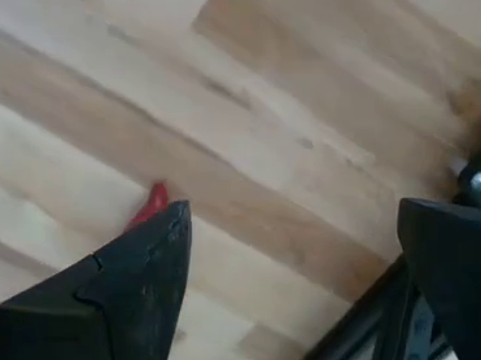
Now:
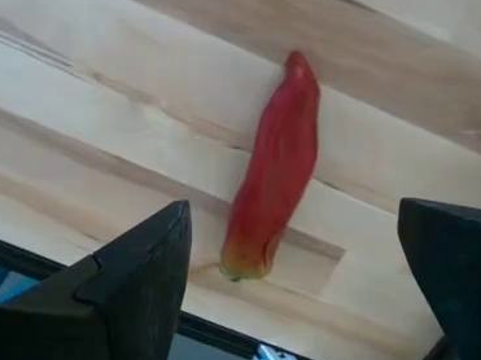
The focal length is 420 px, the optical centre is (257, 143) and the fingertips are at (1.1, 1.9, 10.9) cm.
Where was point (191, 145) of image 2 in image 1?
[62, 237]
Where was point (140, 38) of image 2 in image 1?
[29, 149]
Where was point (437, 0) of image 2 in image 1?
[273, 163]
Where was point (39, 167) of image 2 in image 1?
out of view
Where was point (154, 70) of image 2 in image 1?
[38, 175]
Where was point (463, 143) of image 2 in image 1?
[287, 264]
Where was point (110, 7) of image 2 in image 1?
[4, 120]
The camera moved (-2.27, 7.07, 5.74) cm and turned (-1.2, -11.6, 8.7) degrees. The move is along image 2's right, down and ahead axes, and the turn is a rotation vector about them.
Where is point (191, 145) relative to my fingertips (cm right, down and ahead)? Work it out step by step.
In image 1: (62, 237)
Lens distortion: small
Without the rotation = (62, 237) rotated by (1.2, 11.6, -8.7) degrees = (172, 242)
Parallax in y = 242 - 145 = 97 px
Pixels from centre = 242 - 143 = 99 px
Depth = (focal length · move down - pixels from centre · move ahead) / parallax = (420 · 7.07 - 99 · 5.74) / 97 = (2969.4 - 568.26) / 97 = 2401.14 / 97 = 24.8 cm
Right of the camera = (x - centre x) · depth / focal length = (191 - 257) · 24.8 / 420 = -3.9 cm
Down from the camera = (y - centre y) · depth / focal length = (145 - 143) · 24.8 / 420 = 0.1 cm
From the fingertips = (right, down, depth) - fingertips = (-3.9, 0.1, 24.8) - (1.1, 1.9, 10.9) = (-5.0, -1.8, 13.9) cm
Between the fingers? no
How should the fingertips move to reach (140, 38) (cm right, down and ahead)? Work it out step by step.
In image 1: (29, 149)
Lens distortion: small
Without the rotation = (29, 149) rotated by (1.2, 11.6, -8.7) degrees = (132, 166)
Parallax in y = 166 - 38 = 128 px
Pixels from centre = 166 - 143 = 23 px
Depth = (focal length · move down - pixels from centre · move ahead) / parallax = (420 · 7.07 - 23 · 5.74) / 128 = (2969.4 - 132.02) / 128 = 2837.38 / 128 = 22.2 cm
Right of the camera = (x - centre x) · depth / focal length = (140 - 257) · 22.2 / 420 = -6.2 cm
Down from the camera = (y - centre y) · depth / focal length = (38 - 143) · 22.2 / 420 = -5.5 cm
From the fingertips = (right, down, depth) - fingertips = (-6.2, -5.5, 22.2) - (1.1, 1.9, 10.9) = (-7.3, -7.4, 11.3) cm
Between the fingers? no
